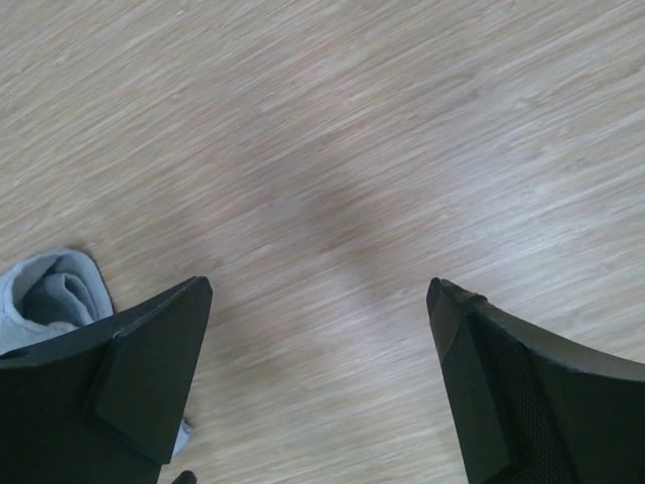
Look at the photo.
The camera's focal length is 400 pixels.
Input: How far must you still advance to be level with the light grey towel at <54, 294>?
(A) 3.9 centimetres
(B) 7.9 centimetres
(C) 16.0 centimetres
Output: B
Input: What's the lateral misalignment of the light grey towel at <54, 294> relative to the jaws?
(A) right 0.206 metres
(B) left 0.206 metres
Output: B
